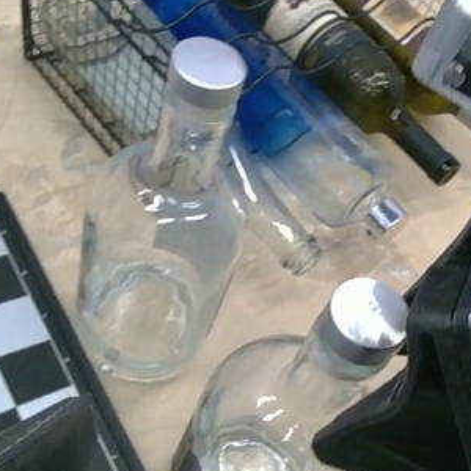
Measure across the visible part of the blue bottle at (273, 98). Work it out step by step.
Real span ≈ 6.6 cm
Edge pixels: (241, 129), (298, 75)
Span in the image = √((298 - 241)² + (129 - 75)²) = 79 px
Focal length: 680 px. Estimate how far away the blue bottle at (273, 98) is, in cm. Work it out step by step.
Distance = focal length × real span / span in the image = 680 × 6.6 / 79 = 56.8 cm
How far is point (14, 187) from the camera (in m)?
0.508
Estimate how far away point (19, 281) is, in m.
0.447
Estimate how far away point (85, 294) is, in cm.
40.3
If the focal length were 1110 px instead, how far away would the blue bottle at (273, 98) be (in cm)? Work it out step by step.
Distance = focal length × real span / span in the image = 1110 × 6.6 / 79 = 92.7 cm
